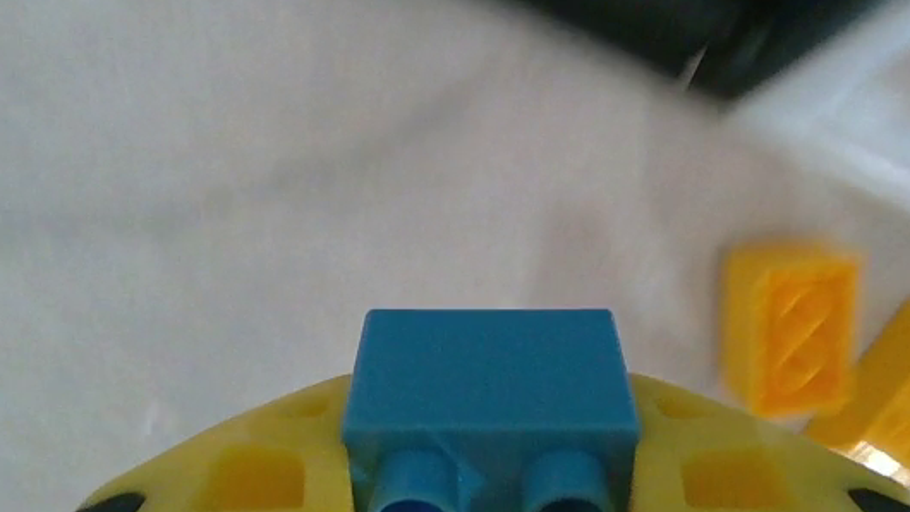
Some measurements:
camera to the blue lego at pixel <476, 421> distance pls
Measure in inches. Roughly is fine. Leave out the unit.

3

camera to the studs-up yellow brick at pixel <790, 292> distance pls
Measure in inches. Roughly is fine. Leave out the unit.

8

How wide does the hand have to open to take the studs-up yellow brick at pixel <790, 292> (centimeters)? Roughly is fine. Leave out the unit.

4

